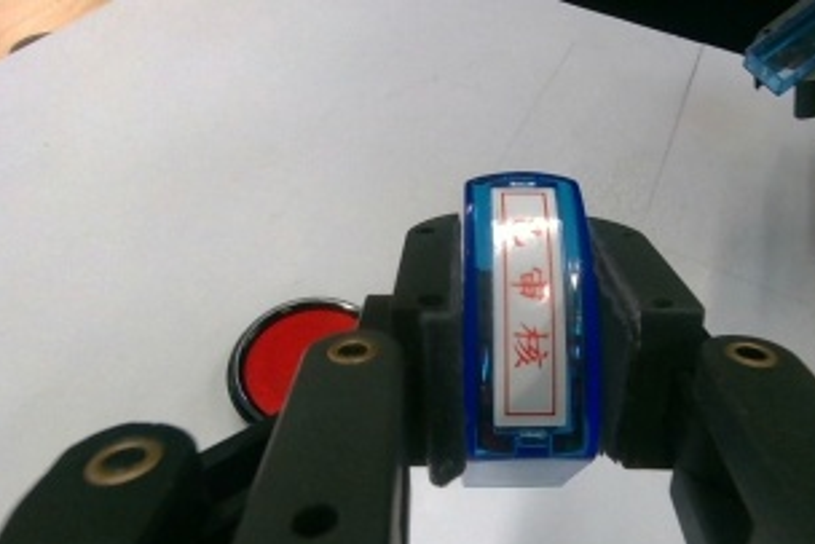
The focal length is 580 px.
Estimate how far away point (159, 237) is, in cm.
28.2
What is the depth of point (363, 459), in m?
0.061
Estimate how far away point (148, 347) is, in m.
0.247
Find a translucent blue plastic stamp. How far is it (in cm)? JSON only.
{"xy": [532, 411], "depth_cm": 9.7}
